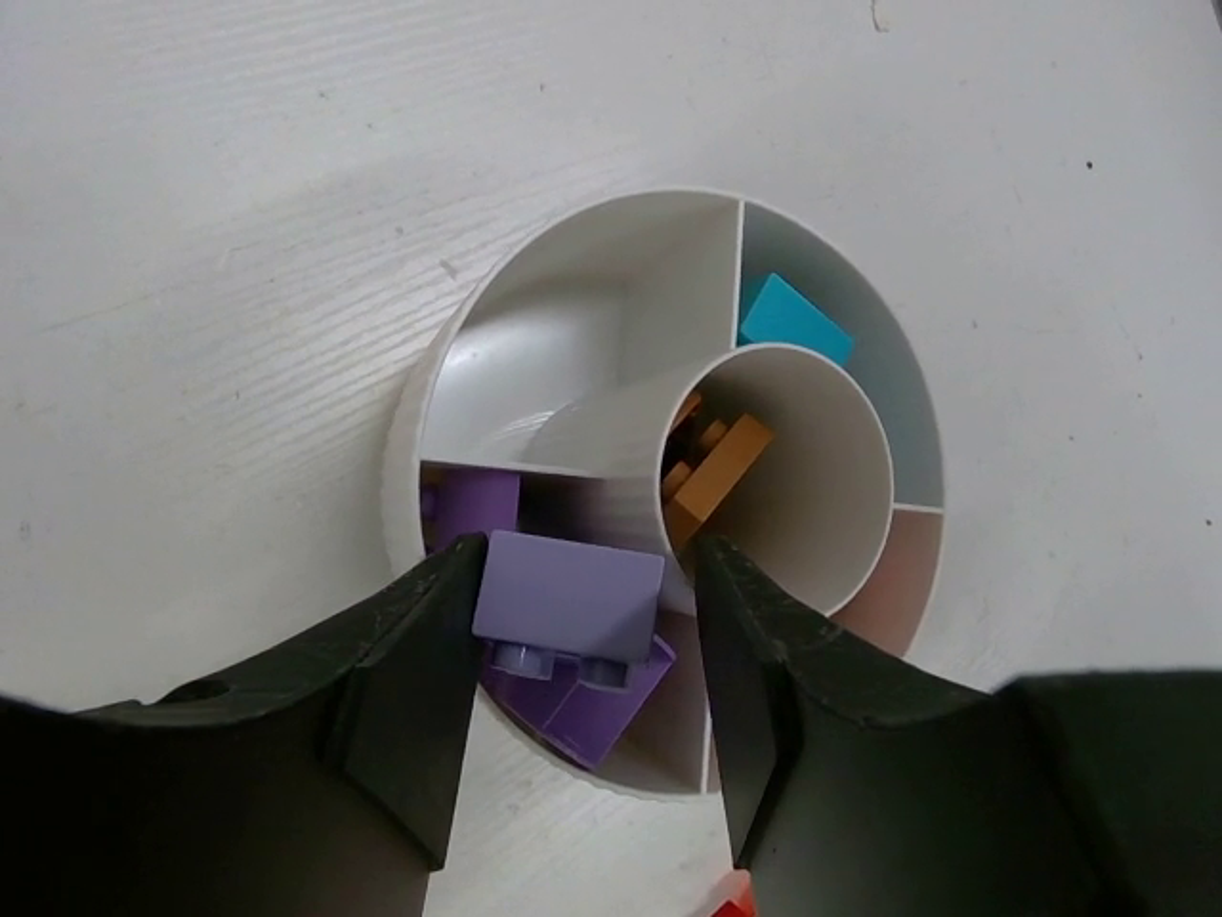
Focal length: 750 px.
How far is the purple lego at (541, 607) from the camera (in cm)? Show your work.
Real span ≈ 3.2 cm
Opposite edges: (477, 597), (654, 626)
Span in the image = sqrt((654 - 477)^2 + (626 - 597)^2) = 179 px
Depth = focal length * real span / span in the image = 750 * 3.2 / 179 = 13.4 cm
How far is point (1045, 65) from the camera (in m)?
0.376
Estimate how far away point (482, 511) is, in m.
0.163
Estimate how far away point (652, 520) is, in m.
0.149
